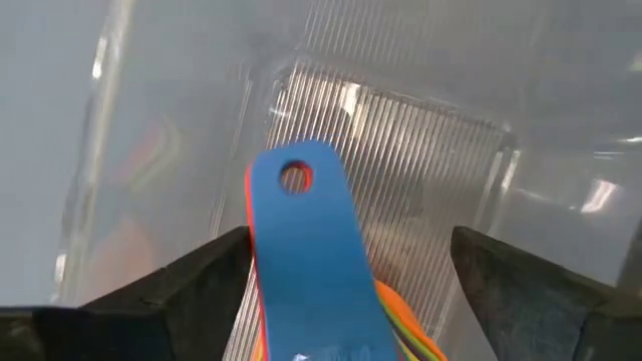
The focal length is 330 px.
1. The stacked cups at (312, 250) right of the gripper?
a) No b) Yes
a
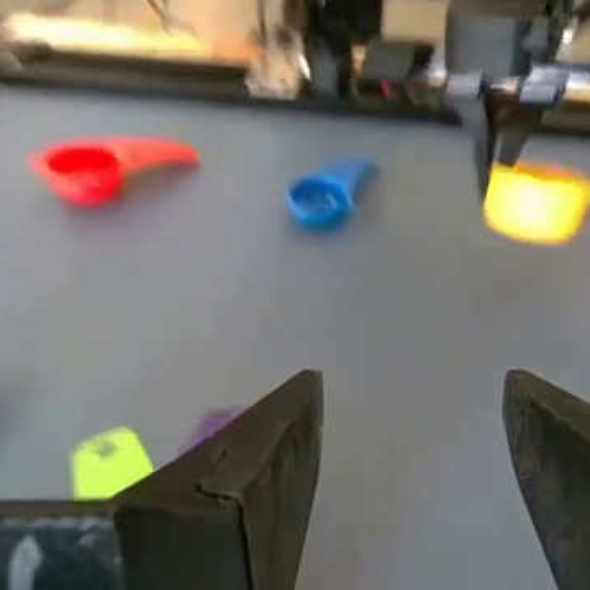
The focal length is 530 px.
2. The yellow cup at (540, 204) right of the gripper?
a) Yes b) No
a
